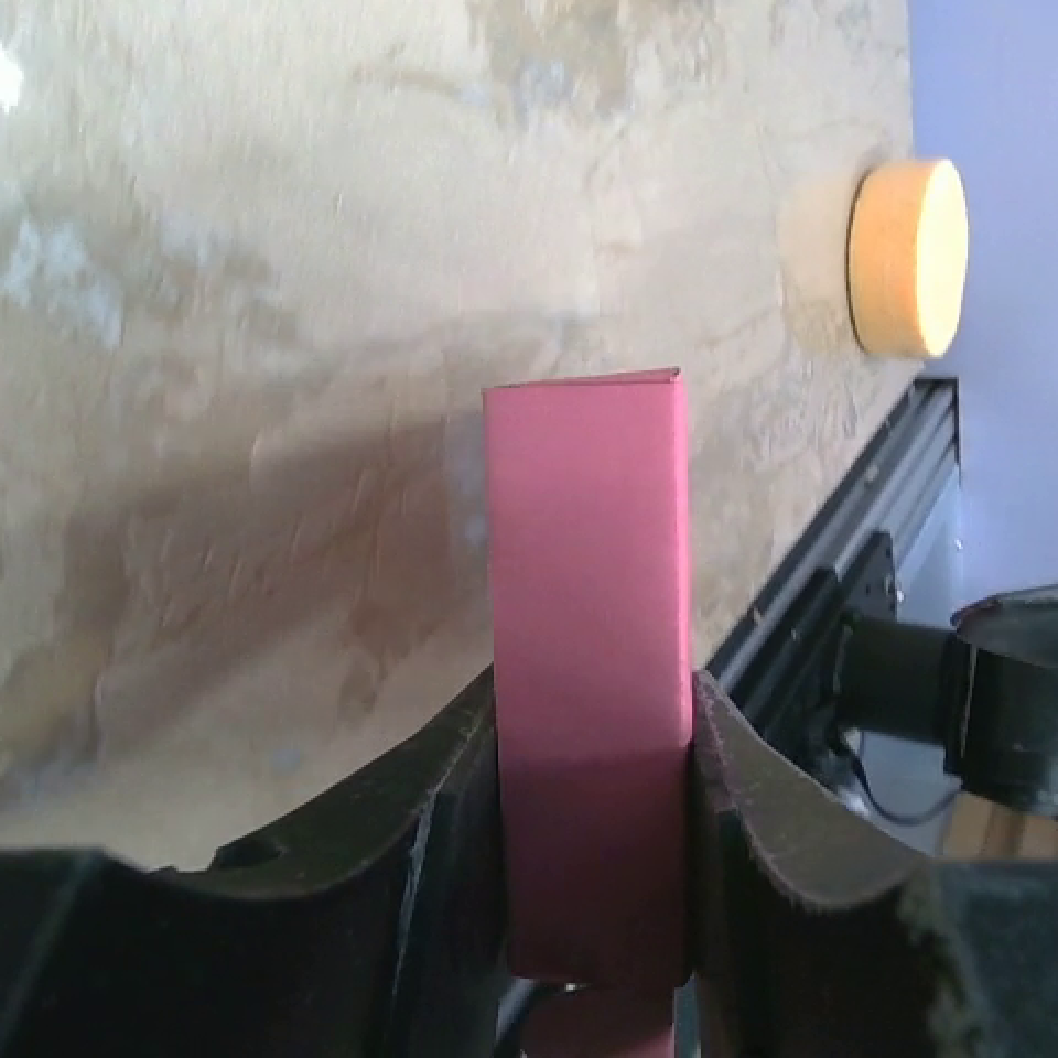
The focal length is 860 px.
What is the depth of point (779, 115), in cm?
37.1
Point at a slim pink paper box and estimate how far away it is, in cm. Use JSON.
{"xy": [587, 452], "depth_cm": 10.4}
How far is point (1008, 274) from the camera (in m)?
0.600
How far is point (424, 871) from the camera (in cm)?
7.2
